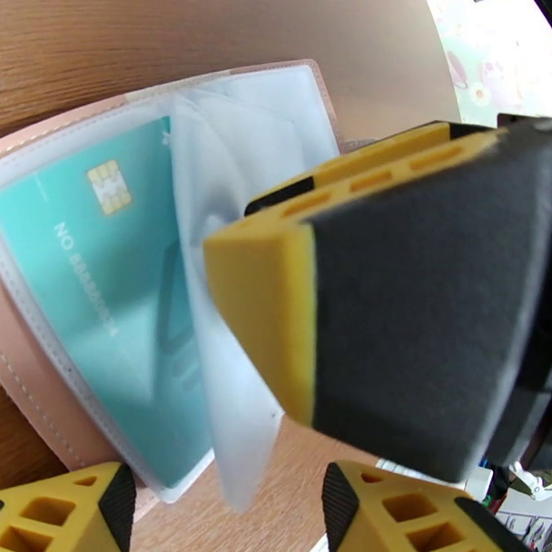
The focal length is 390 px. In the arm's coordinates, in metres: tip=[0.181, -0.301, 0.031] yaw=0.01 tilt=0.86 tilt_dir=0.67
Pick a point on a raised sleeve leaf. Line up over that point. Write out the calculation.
Raised sleeve leaf: at (237, 436)
Where the gripper would land: (197, 452)
Offset right in the image ≈ 0.015 m
Offset up in the image ≈ 0.002 m
Image right, in the arm's axes = (cos(yaw), sin(yaw)) = (cos(0.01), sin(0.01)) = (1.000, 0.010)
Image up, in the arm's axes = (-sin(yaw), cos(yaw)) = (-0.010, 1.000)
Move = offset right * image right + offset up * image up = 0.015 * (1.000, 0.010) + 0.002 * (-0.010, 1.000) = (0.015, 0.002) m
Goal = tip + move = (0.181, -0.301) + (0.015, 0.002) = (0.196, -0.299) m
Distance to move = sqrt(0.015^2 + 0.002^2) = 0.015 m
Lined up before the move (within 0.02 m)? 0.015 < 0.02, so yes
